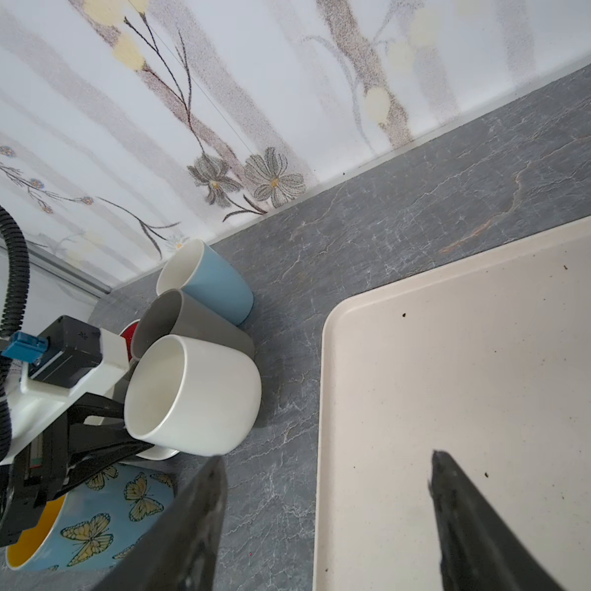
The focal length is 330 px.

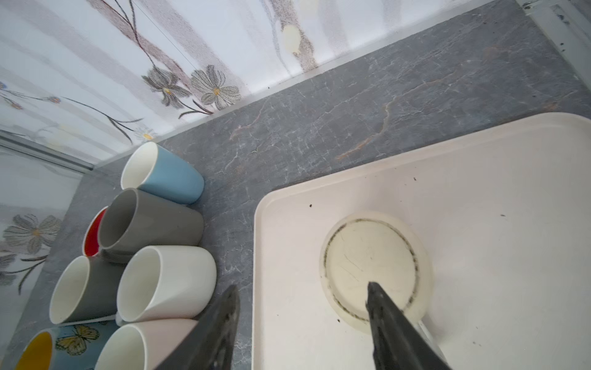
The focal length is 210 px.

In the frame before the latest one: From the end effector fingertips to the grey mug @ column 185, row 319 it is 30 cm.
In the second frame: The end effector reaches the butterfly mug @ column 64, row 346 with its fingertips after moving 28 cm left, 19 cm down and 8 cm forward.
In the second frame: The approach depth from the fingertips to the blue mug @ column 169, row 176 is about 24 cm.
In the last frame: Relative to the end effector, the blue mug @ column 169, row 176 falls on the left.
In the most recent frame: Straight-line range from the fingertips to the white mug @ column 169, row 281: 24 cm.
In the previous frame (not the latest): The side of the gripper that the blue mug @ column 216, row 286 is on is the left.
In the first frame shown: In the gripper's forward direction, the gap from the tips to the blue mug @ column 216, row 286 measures 31 cm.
